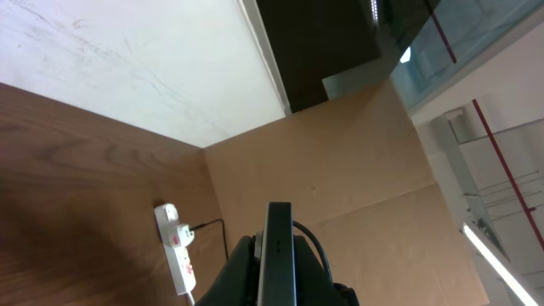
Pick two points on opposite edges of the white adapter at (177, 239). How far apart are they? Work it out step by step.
True size: about 20.6 cm
Opposite edges: (168, 204), (192, 289)
Size in the image = sqrt((192 - 168)^2 + (289 - 204)^2) = 88 px
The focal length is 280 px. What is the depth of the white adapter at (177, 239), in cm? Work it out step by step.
Depth = focal length * true size / size in the image = 280 * 20.6 / 88 = 65.5 cm
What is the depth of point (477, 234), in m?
2.776
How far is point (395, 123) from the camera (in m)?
0.973
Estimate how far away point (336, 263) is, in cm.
94.8
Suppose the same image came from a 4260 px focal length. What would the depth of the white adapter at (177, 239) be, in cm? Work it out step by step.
Depth = focal length * true size / size in the image = 4260 * 20.6 / 88 = 997.2 cm
